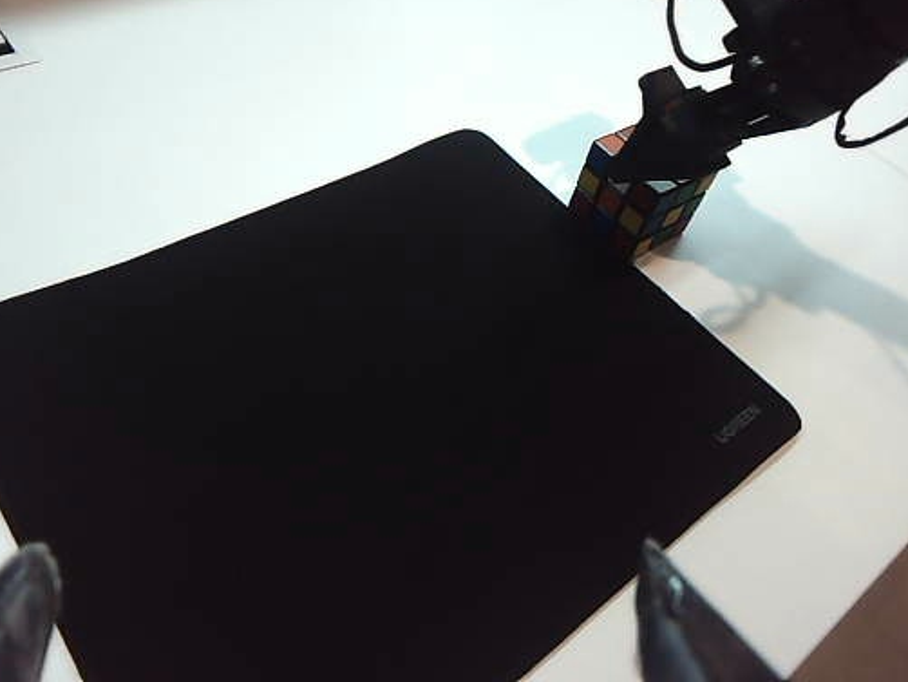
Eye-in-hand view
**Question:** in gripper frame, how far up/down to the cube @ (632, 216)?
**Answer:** 0.144 metres down

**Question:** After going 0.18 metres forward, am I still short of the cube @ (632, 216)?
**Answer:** yes

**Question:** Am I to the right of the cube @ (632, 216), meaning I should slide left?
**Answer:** no

